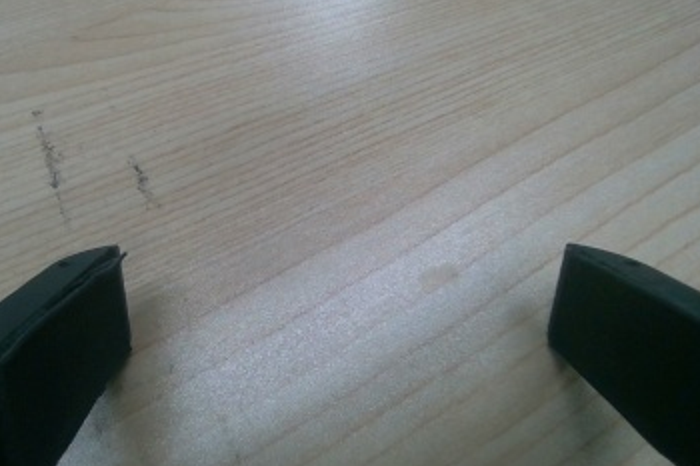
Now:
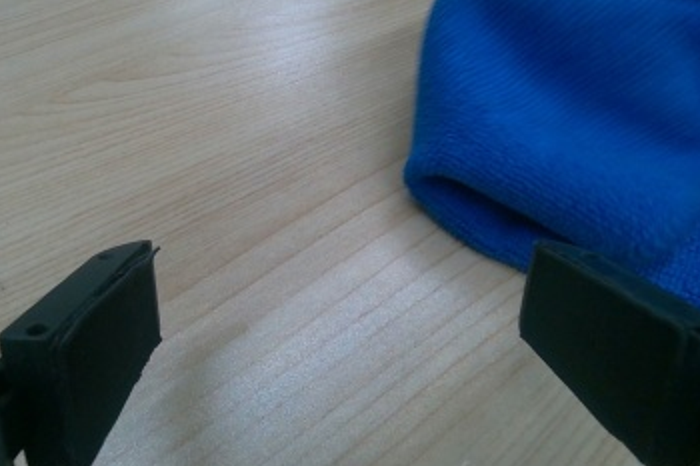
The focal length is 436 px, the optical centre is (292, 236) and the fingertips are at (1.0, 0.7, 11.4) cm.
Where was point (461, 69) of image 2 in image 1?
out of view
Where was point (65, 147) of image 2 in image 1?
[210, 49]
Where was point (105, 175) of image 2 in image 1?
[261, 83]
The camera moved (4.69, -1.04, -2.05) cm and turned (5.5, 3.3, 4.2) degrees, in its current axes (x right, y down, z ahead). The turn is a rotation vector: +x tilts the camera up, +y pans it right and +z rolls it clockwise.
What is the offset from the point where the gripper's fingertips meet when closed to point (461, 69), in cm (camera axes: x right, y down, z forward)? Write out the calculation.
Match in image 1: out of view, so can't triangulate
Depth ≈ 14.5 cm
Right of the camera = (x − centre x) × depth ÷ focal length = (461 − 292) × 14.5 ÷ 436 = 5.6 cm
Down from the camera = (y − centre y) × depth ÷ focal length = (69 − 236) × 14.5 ÷ 436 = -5.6 cm
From the fingertips = (right, down, depth) − fingertips = (5.6, -5.6, 14.5) − (1.0, 0.7, 11.4) = (4.6, -6.3, 3.1) cm
Between the fingers? no
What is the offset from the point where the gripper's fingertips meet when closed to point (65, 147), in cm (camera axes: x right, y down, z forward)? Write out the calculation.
Match in image 1: (210, 49)
Lens distortion: small
Without the rotation = (210, 49) rotated by (-5.5, -3.3, -4.2) degrees = (175, 102)
Shift in x = 175 − 65 = 110 px
Pixels from centre = 175 − 292 = -117 px
Depth = (focal length × move right − pixels from centre × move ahead) ÷ shift = (436 × 4.69 − (-117) × (-2.05)) ÷ 110 = (2044.84 − 239.85) ÷ 110 = 1804.99 ÷ 110 = 16.4 cm
Right of the camera = (x − centre x) × depth ÷ focal length = (65 − 292) × 16.4 ÷ 436 = -8.5 cm
Down from the camera = (y − centre y) × depth ÷ focal length = (147 − 236) × 16.4 ÷ 436 = -3.3 cm
From the fingertips = (right, down, depth) − fingertips = (-8.5, -3.3, 16.4) − (1.0, 0.7, 11.4) = (-9.5, -4.0, 5.0) cm
Between the fingers? no
